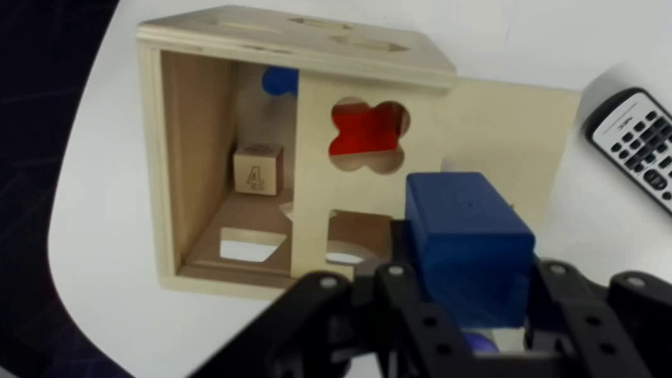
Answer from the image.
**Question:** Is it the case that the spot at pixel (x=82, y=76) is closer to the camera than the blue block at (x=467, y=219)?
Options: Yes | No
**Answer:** No

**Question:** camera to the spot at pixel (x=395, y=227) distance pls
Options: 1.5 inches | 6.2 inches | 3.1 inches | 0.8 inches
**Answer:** 6.2 inches

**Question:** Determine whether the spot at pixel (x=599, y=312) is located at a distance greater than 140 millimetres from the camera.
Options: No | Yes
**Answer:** No

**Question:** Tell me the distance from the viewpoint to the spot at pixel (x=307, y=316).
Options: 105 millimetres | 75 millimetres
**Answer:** 105 millimetres

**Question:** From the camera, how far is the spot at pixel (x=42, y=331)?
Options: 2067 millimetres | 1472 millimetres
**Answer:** 1472 millimetres

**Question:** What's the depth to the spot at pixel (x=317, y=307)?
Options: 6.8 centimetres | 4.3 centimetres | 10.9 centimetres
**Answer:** 10.9 centimetres

